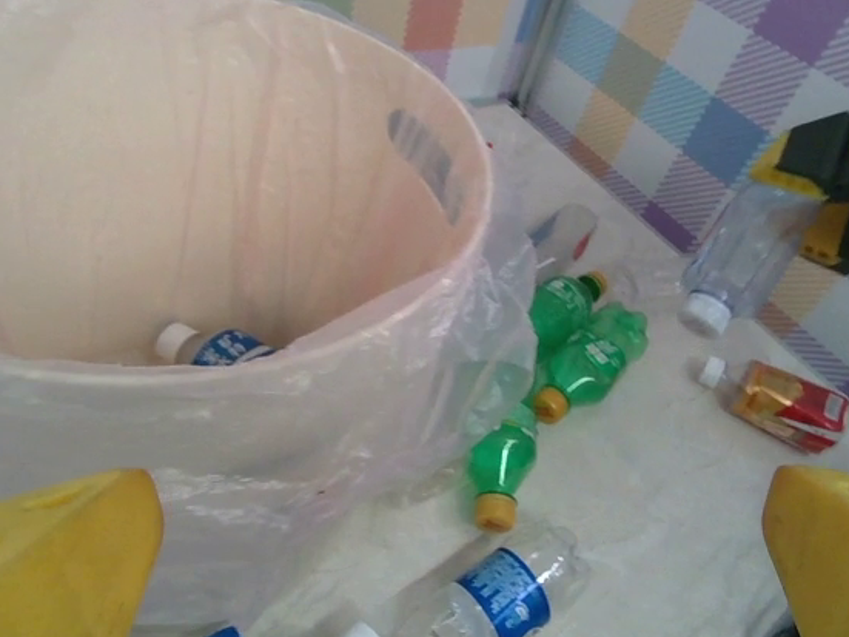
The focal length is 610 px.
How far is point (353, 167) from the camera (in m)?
0.381
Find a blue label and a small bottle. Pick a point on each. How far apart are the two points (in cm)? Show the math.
Blue label: at (501, 583), depth ~ 38.2 cm
Small bottle: at (179, 344), depth ~ 45.8 cm
Difference in the image plane ~ 27.9 cm
Depth difference = 45.8 - 38.2 = 7.6 cm
Straight-line distance = sqrt(difference in the image plane**2 + depth difference**2) = sqrt(27.9**2 + 7.6**2) = 28.9 cm
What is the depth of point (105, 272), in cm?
40.6
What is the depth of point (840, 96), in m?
0.674
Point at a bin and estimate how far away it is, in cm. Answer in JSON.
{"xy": [207, 156], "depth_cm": 39.2}
